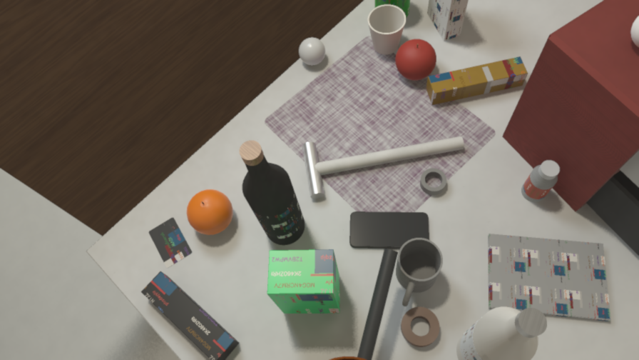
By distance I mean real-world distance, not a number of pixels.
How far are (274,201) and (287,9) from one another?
79.3cm

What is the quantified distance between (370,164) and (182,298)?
41.7 centimetres

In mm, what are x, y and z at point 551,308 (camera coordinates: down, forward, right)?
(211, 841, 382)

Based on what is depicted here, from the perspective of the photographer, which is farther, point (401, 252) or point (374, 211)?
point (374, 211)

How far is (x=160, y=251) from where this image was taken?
95.7cm

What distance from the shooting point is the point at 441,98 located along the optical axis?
40.02 inches

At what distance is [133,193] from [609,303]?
1131mm

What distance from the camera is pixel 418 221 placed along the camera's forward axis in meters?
0.927

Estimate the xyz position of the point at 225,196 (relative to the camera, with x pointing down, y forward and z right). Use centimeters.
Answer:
(3.1, 93.1, -17.2)

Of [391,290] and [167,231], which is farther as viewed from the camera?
[167,231]

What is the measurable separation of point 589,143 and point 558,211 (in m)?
0.180

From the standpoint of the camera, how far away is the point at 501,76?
998 millimetres

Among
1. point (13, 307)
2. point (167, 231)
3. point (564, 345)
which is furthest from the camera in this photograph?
point (13, 307)

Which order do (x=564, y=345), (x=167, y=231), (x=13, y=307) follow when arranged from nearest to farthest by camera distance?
(x=564, y=345) < (x=167, y=231) < (x=13, y=307)

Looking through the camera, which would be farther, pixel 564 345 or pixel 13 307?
pixel 13 307

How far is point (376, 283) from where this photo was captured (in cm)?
78.4

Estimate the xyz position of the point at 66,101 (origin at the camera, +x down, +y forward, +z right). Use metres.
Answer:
(-0.159, 1.033, -0.510)

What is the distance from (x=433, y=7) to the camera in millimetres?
1085

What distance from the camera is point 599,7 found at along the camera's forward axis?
74.7cm

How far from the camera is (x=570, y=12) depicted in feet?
3.607

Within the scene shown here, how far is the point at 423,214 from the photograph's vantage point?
0.932 meters

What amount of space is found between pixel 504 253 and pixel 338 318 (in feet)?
1.012

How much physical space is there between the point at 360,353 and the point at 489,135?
497 millimetres
